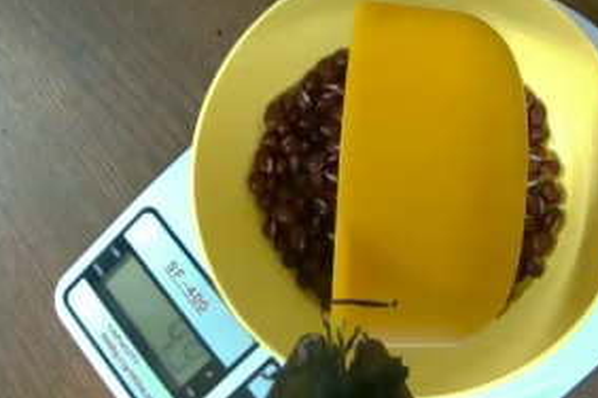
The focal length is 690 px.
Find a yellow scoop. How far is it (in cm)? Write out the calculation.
Pixel: (435, 128)
Opposite edges: (339, 171), (523, 183)
Apparent size = sqrt((523 - 339)^2 + (183 - 171)^2) = 184 px
True size ≈ 4.0 cm
Depth = focal length * true size / apparent size = 690 * 4.0 / 184 = 15.0 cm
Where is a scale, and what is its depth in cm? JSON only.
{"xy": [181, 365], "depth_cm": 25.5}
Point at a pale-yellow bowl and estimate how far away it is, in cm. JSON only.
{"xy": [300, 32], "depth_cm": 20.9}
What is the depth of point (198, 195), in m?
0.197
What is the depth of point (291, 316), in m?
0.196
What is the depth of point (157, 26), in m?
0.300
